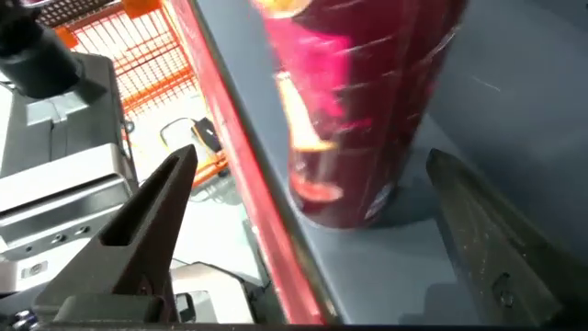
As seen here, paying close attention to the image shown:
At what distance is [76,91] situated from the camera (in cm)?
41.5

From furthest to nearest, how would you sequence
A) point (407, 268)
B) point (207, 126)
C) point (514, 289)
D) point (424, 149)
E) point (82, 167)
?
point (207, 126) → point (82, 167) → point (424, 149) → point (407, 268) → point (514, 289)

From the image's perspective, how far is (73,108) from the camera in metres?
0.407

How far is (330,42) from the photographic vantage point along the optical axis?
2.85 inches

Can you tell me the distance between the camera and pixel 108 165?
0.360 meters

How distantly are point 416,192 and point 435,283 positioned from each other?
57 mm

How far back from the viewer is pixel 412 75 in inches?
3.16

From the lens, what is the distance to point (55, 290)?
6.4 centimetres

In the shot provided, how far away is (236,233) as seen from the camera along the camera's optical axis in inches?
45.49

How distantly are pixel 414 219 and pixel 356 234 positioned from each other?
0.039 metres

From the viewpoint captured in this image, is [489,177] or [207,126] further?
[207,126]

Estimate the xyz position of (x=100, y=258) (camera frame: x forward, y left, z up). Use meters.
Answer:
(0.071, 0.046, -0.022)

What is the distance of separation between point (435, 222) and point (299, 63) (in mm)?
149

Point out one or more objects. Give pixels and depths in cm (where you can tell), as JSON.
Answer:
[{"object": "can", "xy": [368, 109], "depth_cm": 9.0}, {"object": "orange cart", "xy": [120, 46]}]

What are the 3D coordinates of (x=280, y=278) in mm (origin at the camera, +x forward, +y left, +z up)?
(201, 8, -76)

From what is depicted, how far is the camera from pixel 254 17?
30.6 centimetres

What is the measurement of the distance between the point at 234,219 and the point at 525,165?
1.078 meters

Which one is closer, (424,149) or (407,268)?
(407,268)
